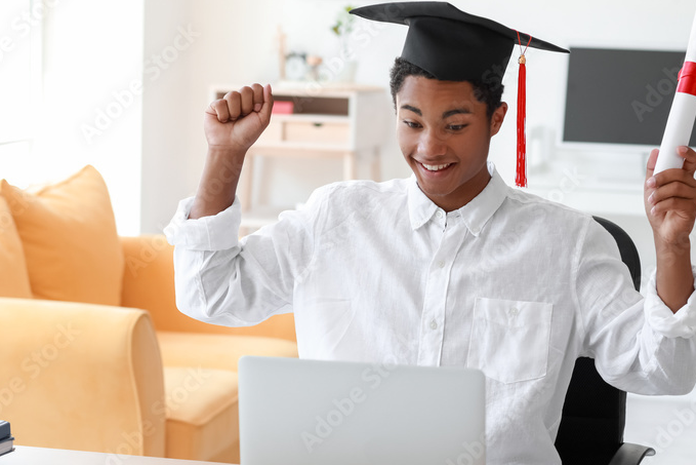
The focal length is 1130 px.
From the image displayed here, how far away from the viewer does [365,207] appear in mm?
1776

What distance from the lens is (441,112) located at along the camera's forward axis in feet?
5.33

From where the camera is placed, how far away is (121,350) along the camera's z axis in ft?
8.02

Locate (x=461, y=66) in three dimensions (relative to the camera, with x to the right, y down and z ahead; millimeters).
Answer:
(162, -236, 1615)

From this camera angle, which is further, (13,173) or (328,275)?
(13,173)

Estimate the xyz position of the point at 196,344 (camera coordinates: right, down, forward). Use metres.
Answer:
(-0.44, 0.32, 3.30)

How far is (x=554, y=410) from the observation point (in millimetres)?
1701

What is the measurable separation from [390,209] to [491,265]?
0.19 metres

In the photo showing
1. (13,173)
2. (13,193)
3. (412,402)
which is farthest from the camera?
(13,173)

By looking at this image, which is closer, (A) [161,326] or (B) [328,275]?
(B) [328,275]

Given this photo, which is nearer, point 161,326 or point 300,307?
point 300,307

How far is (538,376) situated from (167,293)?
199 cm

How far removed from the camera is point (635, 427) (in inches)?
158

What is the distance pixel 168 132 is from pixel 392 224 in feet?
9.63

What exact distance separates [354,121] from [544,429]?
8.50ft

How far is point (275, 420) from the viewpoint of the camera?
4.00 feet

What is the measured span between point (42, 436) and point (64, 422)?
6 centimetres

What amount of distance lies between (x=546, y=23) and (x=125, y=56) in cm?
161

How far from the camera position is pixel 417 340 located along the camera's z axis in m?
1.68

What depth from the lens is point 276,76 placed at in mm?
4655

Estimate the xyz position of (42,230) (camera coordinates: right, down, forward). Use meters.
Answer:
(-0.81, 0.00, 3.07)

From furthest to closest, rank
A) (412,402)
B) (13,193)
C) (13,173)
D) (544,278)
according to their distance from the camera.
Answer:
(13,173)
(13,193)
(544,278)
(412,402)

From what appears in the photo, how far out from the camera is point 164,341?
11.0ft
